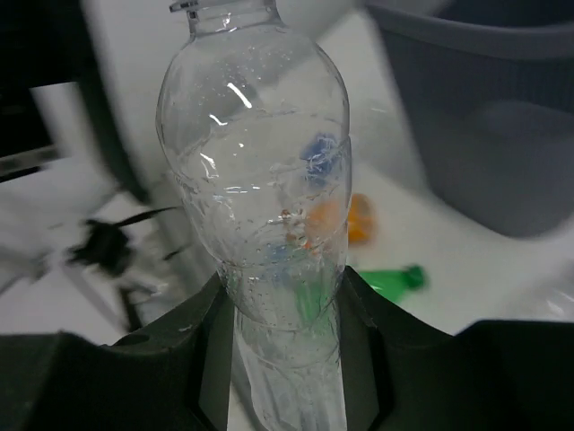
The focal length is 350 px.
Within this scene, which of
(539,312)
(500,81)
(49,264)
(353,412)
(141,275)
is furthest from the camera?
(49,264)

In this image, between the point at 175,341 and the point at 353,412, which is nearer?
the point at 175,341

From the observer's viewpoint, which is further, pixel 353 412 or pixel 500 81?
pixel 500 81

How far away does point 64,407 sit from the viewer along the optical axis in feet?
0.134

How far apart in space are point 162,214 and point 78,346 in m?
0.737

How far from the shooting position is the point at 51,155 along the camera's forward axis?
22.3 centimetres

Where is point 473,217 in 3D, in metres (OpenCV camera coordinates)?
(0.235, 0.000, 0.453)

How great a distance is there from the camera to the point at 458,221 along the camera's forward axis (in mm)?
463

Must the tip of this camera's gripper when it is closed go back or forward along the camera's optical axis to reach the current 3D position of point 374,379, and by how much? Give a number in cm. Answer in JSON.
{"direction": "back", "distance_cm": 7.1}

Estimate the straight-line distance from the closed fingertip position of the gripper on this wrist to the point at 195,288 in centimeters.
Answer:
48.3

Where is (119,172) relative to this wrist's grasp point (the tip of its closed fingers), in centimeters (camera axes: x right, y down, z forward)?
(-10.2, -5.1, 6.4)

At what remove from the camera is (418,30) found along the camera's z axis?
26.6cm

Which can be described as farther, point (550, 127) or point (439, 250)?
point (439, 250)

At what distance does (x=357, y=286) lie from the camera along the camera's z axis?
114 millimetres

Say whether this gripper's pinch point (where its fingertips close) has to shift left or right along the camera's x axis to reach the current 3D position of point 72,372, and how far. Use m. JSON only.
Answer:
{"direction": "left", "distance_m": 0.024}

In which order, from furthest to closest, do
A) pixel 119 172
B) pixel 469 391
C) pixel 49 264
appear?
pixel 49 264, pixel 119 172, pixel 469 391

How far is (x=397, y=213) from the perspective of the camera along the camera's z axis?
0.507 metres

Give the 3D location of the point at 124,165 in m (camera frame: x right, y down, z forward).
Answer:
(-0.100, -0.031, 0.210)

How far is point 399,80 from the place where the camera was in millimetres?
346

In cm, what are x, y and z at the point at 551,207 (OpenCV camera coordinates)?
(26.6, -1.0, 35.7)

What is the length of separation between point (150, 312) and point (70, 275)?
29.7cm

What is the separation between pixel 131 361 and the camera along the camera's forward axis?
0.162 feet

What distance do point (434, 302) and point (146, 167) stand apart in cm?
74.0

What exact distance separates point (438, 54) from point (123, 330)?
0.625 m

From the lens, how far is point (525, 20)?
430 millimetres

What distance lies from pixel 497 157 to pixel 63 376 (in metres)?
0.362

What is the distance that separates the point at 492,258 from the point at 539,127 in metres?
0.202
